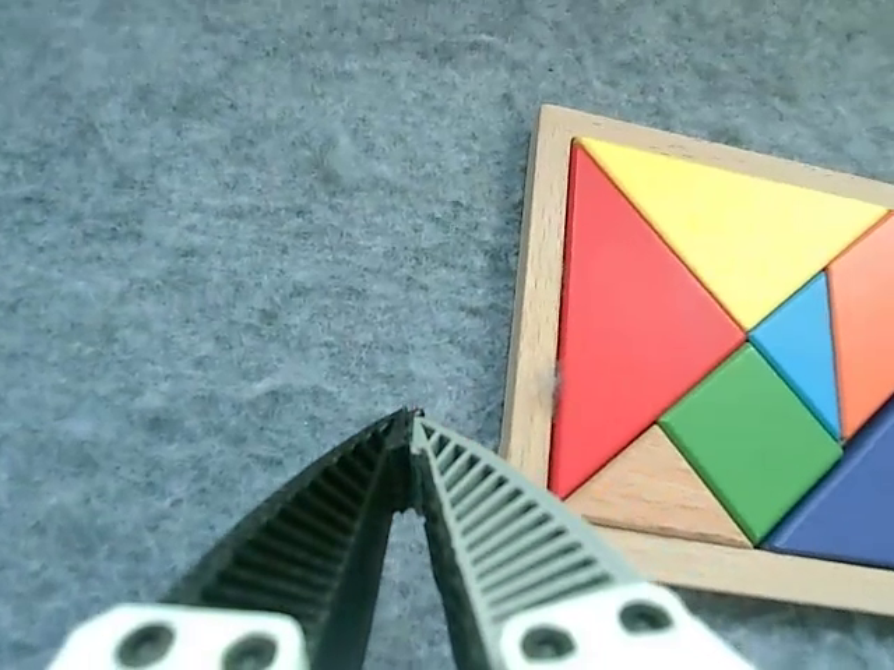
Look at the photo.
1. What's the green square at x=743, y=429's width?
3.5cm.
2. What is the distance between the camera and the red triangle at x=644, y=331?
15.5cm.
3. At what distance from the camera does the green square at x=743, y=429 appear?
15.1cm.
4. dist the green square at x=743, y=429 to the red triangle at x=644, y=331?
3.2cm.
